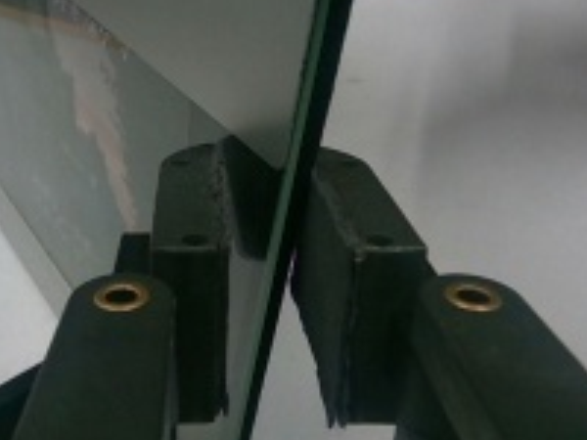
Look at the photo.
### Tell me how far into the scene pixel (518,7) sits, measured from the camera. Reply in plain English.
Roughly 0.341 m from the viewpoint.

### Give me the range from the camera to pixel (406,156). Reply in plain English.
0.271 m or so.

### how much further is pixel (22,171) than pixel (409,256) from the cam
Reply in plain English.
Pixel (22,171) sits 0.127 m further back.

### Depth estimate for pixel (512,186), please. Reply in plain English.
The depth is 0.258 m.

